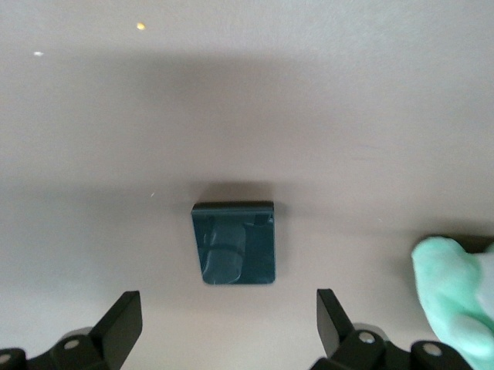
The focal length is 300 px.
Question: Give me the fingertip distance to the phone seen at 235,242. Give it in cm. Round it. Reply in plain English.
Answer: Around 10 centimetres, I'd say.

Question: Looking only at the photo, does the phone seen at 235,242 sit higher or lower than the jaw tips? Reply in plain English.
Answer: The phone seen at 235,242 is higher in the photo.

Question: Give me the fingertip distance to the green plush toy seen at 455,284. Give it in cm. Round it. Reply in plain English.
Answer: Around 17 centimetres, I'd say.

